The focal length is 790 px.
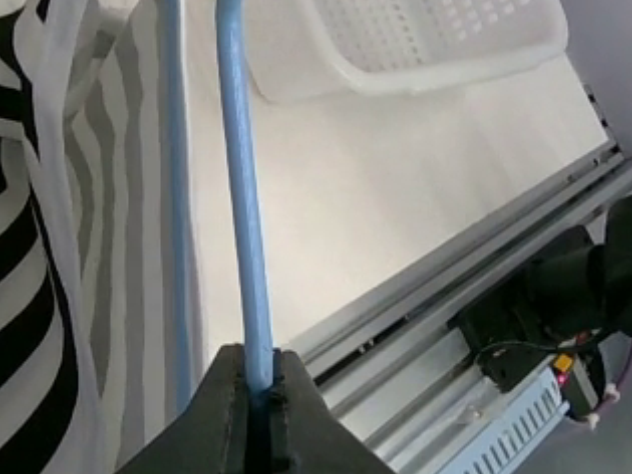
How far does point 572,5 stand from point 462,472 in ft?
1.807

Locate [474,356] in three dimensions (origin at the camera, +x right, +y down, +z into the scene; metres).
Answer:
(0.117, 0.089, 0.583)

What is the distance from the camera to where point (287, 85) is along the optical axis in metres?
0.490

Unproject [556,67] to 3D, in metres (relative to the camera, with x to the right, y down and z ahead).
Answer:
(0.236, -0.167, 0.787)

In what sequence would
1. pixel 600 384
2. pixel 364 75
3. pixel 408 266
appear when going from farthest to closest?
1. pixel 600 384
2. pixel 408 266
3. pixel 364 75

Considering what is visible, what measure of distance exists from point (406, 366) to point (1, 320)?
0.939 feet

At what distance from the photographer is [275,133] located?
1.741 ft

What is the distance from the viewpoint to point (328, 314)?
1.680 feet

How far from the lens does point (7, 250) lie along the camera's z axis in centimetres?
36.6

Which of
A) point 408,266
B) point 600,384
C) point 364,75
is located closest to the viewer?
point 364,75

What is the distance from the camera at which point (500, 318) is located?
1.963 ft

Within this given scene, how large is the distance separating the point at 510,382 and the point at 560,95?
32.1cm

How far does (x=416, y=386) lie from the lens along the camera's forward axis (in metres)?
0.542

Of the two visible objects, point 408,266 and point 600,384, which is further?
point 600,384

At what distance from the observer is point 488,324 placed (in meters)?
0.590

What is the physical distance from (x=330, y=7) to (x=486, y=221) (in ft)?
0.695

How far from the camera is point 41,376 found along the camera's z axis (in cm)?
34.8

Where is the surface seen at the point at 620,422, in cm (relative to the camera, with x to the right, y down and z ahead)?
(26.0, 15.9, 67.6)

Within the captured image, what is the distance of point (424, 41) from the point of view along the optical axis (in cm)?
64.8

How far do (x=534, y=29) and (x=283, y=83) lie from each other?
0.739 ft

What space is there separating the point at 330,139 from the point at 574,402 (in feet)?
0.968

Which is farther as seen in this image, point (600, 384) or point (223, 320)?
point (600, 384)
